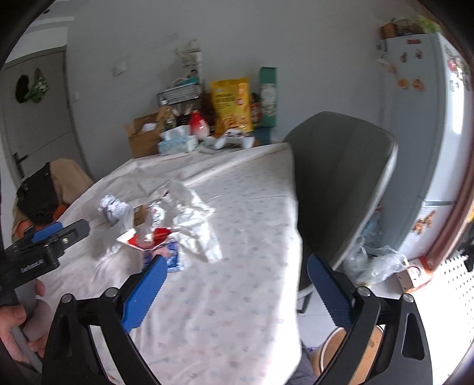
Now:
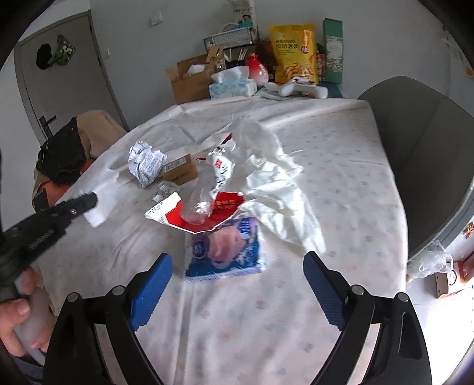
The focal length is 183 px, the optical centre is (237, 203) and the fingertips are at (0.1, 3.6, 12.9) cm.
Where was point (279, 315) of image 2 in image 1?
[193, 294]
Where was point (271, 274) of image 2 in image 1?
[188, 272]
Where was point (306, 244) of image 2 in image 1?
[207, 254]
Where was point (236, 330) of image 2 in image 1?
[169, 305]
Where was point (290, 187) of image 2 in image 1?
[200, 222]
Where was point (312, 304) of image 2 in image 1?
[212, 287]
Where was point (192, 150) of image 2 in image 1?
[143, 201]
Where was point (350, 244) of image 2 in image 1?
[240, 253]
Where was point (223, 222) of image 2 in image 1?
[159, 245]
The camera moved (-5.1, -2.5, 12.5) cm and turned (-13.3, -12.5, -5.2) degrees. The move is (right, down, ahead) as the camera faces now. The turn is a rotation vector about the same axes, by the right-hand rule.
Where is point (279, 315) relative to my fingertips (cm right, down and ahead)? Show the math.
Same point in image 1: (193, 294)
Lens distortion: large, but it has little effect on this depth
Corrected for the turn = (193, 294) rotated by (13.3, 12.5, 5.2) degrees = (230, 242)
Shift in y = 242 - 315 = -73 px
Pixels from centre = 242 - 203 = 39 px
Depth = (focal length · move down - pixels from centre · move ahead) / shift = (183 · (-2.5) - 39 · 12.5) / (-73) = (-457.5 - 487.5) / (-73) = -945 / (-73) = 12.9 cm
Right of the camera ≈ 3.6 cm
Down from the camera ≈ 9.4 cm
Offset = (right, down, depth) - fingertips = (3.6, 9.4, 12.9) - (0.1, 3.6, 12.9) = (3.5, 5.8, 0.0) cm
Between the fingers? no
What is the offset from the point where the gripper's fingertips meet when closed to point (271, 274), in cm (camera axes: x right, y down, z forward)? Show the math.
Same point in image 1: (188, 272)
Lens distortion: too large to triangulate
Depth ≈ 14.9 cm
Right of the camera ≈ 3.0 cm
Down from the camera ≈ 6.3 cm
Offset = (right, down, depth) - fingertips = (3.0, 6.3, 14.9) - (0.1, 3.6, 12.9) = (2.9, 2.7, 2.0) cm
Between the fingers? no
